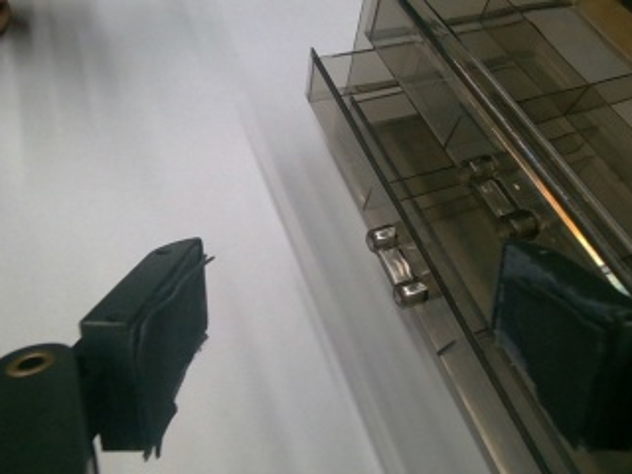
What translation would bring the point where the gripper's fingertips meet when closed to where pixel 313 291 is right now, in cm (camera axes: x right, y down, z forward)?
(-1.0, 2.1, 10.3)

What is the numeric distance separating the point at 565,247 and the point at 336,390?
0.366ft

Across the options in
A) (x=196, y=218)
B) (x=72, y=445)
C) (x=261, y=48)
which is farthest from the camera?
(x=261, y=48)

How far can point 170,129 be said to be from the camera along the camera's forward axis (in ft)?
0.857

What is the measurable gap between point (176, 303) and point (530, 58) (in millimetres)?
227

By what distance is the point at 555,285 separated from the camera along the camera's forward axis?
75 mm

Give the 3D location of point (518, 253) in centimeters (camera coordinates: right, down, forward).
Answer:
(4.1, 0.3, 8.8)

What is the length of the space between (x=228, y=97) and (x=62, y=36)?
5.06 inches

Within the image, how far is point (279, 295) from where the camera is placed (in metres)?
0.213

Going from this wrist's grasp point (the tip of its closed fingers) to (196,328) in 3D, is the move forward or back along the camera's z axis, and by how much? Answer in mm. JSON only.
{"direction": "back", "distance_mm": 19}

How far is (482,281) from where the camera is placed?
172 millimetres

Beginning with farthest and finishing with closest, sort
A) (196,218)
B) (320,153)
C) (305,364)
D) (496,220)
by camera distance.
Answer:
(320,153) → (196,218) → (305,364) → (496,220)

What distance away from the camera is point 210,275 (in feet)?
0.706

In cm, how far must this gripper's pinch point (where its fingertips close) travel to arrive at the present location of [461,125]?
8.5

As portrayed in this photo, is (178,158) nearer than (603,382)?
No

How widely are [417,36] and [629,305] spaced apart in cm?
14.1

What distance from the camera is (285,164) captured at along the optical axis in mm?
256

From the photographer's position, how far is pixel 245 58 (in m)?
0.302

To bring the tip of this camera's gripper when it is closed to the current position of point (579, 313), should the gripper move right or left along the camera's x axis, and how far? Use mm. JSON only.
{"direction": "right", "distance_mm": 34}

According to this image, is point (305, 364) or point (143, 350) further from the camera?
point (305, 364)

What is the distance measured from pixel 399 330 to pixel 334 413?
0.051 m

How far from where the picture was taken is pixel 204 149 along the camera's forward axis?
0.840ft

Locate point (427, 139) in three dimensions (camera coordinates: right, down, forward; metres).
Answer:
(0.048, -0.042, 0.186)

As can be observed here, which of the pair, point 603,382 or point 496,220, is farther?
point 496,220

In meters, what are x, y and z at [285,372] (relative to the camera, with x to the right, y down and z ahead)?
(-0.014, 0.061, 0.194)

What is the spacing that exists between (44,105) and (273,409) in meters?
0.228

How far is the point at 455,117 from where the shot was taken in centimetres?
16.6
